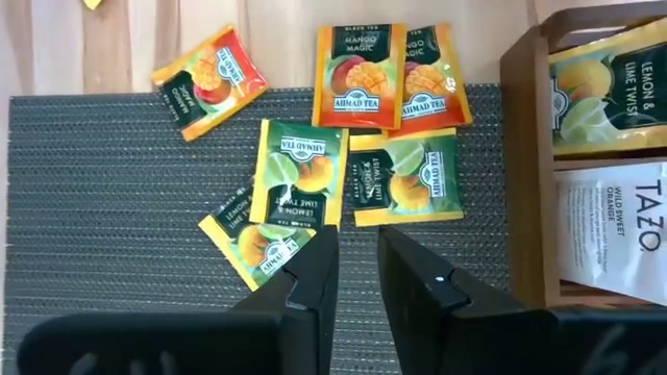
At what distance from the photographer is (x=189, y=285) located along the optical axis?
0.855ft

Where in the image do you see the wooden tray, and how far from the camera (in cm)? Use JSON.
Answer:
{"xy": [526, 156], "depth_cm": 20.9}

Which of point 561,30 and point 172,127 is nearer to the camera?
point 561,30

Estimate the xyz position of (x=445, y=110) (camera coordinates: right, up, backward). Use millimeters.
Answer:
(82, 53, -242)

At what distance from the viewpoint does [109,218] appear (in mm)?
269

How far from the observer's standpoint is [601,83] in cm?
19.5

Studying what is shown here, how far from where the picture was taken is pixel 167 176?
26.5 cm

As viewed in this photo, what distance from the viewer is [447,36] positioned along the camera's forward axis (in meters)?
0.25

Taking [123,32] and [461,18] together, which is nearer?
[461,18]

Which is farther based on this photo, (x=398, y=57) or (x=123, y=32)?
(x=123, y=32)

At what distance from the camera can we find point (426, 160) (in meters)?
0.24

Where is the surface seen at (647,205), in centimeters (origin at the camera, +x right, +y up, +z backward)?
(16.0, -1.0, -16.9)

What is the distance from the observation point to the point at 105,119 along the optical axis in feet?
0.89

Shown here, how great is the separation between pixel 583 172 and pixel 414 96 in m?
0.11

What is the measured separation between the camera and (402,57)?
0.24 meters

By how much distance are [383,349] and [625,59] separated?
235 mm

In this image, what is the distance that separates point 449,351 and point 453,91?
218 mm

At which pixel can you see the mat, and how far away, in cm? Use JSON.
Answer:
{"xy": [105, 209], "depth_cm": 26.9}

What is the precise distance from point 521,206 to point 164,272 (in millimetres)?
262
